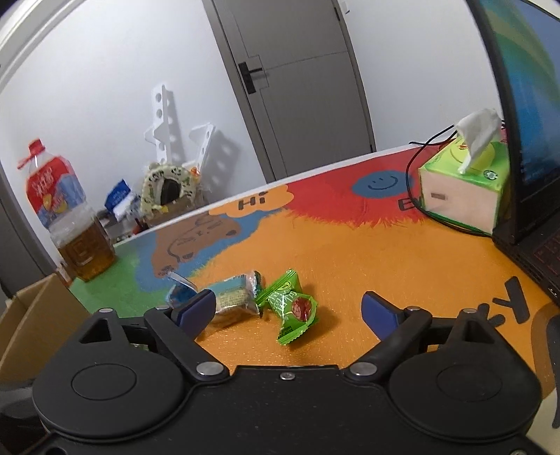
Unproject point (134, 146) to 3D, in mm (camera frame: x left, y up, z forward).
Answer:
(1142, 633, 1633)

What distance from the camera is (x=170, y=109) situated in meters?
1.547

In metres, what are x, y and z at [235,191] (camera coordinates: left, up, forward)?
(0.392, 0.294, 1.925)

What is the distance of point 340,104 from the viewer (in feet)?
5.466

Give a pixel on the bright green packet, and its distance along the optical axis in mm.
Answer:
(291,305), 198 mm

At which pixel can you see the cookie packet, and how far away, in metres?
[233, 298], 0.229 metres

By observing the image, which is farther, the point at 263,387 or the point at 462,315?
the point at 462,315

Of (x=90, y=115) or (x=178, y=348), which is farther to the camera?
(x=90, y=115)

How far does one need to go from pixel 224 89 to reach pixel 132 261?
152.3cm

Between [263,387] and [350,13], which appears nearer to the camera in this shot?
[263,387]

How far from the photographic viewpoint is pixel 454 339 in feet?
0.212

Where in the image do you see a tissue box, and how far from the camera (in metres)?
(462, 186), 0.211 metres

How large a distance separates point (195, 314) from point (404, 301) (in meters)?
0.163

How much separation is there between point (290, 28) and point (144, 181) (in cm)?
137.6

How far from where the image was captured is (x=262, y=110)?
1644 millimetres

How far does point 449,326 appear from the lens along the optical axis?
0.263 ft

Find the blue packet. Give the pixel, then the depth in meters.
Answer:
(179,294), 0.222 meters

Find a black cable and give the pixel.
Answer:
(407, 177)

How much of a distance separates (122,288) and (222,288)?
22.0 centimetres

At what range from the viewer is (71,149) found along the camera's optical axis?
5.027 feet

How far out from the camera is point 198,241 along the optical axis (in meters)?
0.387

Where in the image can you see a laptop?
(525, 140)

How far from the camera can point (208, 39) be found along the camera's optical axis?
52.69 inches
